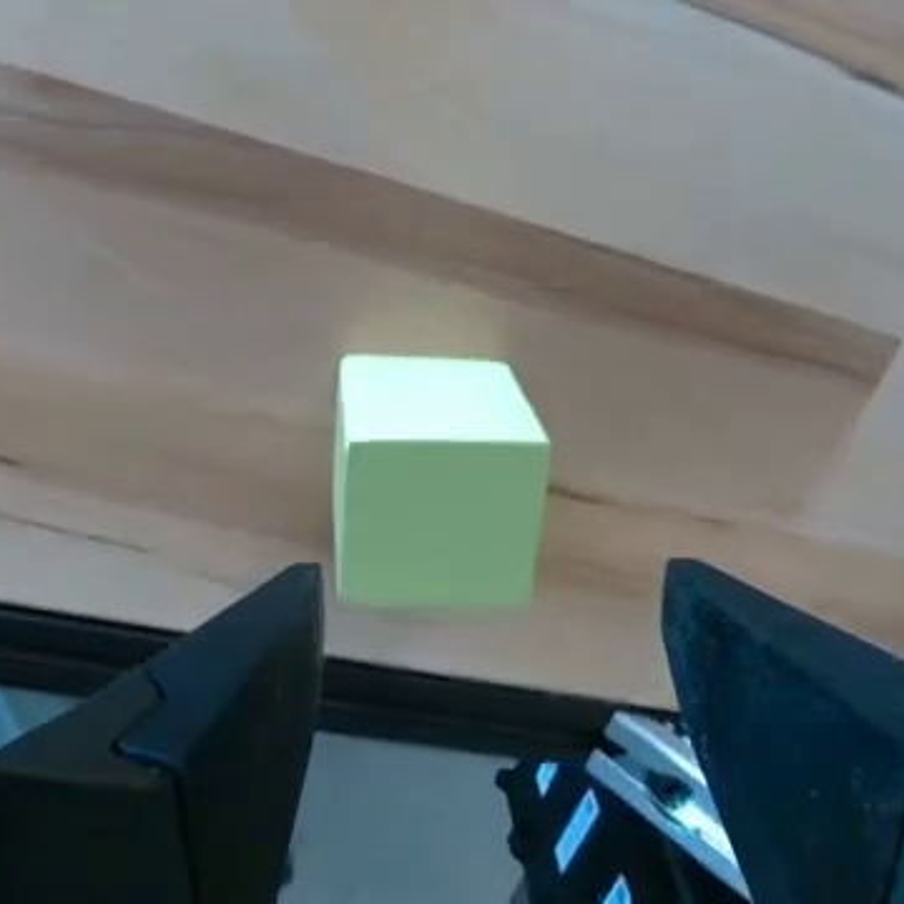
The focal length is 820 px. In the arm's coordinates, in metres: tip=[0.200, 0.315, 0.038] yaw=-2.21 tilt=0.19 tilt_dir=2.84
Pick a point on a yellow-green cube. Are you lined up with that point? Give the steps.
Yellow-green cube: pixel (440, 480)
Going straight down, the gripper lands at: (486, 531)
Offset right in the image ≈ -0.007 m
Offset up in the image ≈ 0.008 m
Image right, in the arm's axes = (cos(yaw), sin(yaw)) = (cos(-2.21), sin(-2.21)) = (-0.597, -0.803)
Image up, in the arm's axes = (-sin(yaw), cos(yaw)) = (0.803, -0.597)
Move = offset right × image right + offset up × image up = -0.007 × (-0.597, -0.803) + 0.008 × (0.803, -0.597) = (0.011, 0.001) m
New position = tip + move = (0.200, 0.315) + (0.011, 0.001) = (0.211, 0.316) m
Distance to move = √(0.011² + 0.001²) = 0.011 m
Lined up (within 0.02 m)? 0.011 < 0.02, so yes
